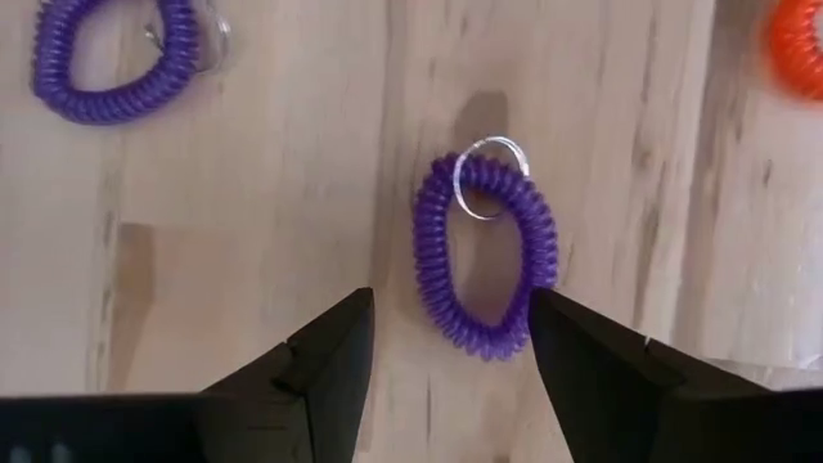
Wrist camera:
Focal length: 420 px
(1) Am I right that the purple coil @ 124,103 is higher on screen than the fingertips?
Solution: Yes
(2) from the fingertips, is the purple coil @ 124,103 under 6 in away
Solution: Yes
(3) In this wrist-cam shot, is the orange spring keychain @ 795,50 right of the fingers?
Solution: Yes
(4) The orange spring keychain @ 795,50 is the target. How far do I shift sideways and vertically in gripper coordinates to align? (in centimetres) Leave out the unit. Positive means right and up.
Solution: (9.9, 6.3)
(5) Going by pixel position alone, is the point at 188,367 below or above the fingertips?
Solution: Below
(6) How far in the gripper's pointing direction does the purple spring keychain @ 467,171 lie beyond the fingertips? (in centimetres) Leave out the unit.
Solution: 2.5
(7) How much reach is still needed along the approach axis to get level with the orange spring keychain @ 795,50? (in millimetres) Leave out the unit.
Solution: 36
